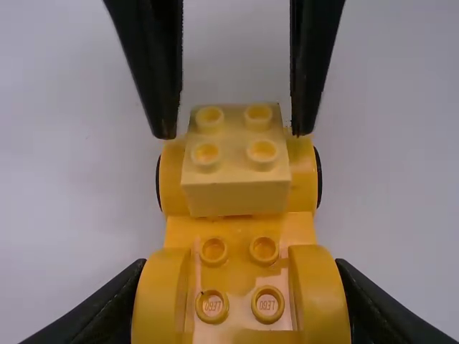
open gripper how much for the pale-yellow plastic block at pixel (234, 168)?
32 millimetres
